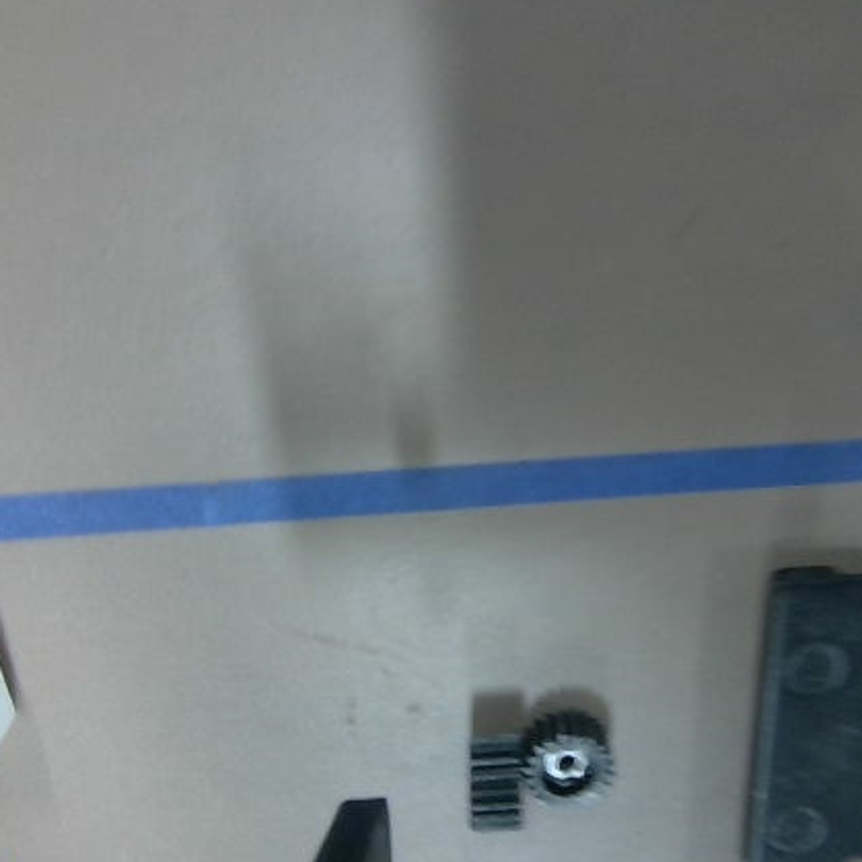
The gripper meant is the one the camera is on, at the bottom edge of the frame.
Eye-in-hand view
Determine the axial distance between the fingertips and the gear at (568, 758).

0.066 m.

